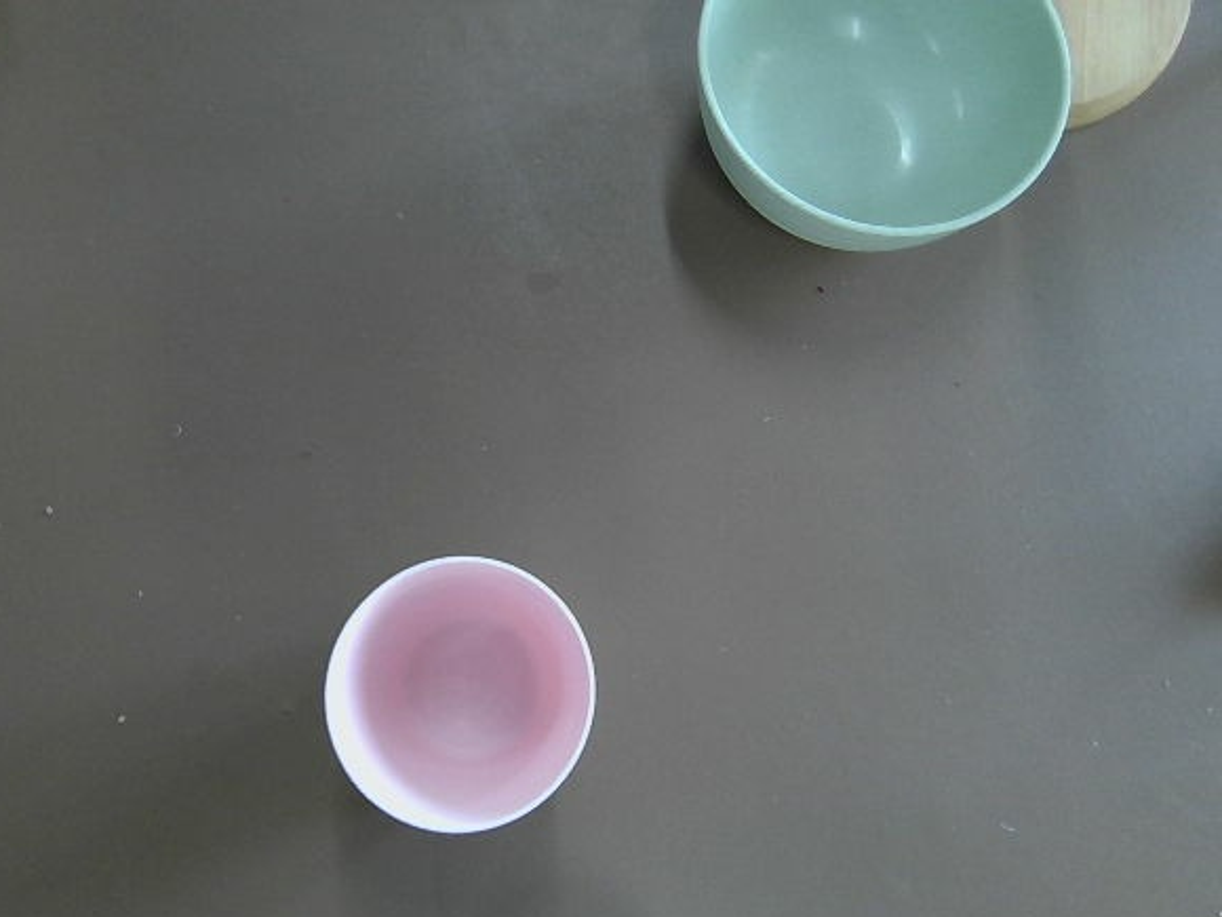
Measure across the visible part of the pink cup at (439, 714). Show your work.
Actual span ≈ 7.8 cm
Edge pixels: (363, 791), (557, 597)
Span in the image = √((557 − 363)² + (791 − 597)²) = 274 px
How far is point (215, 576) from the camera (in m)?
0.360
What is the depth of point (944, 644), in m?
0.369
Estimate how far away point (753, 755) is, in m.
0.359
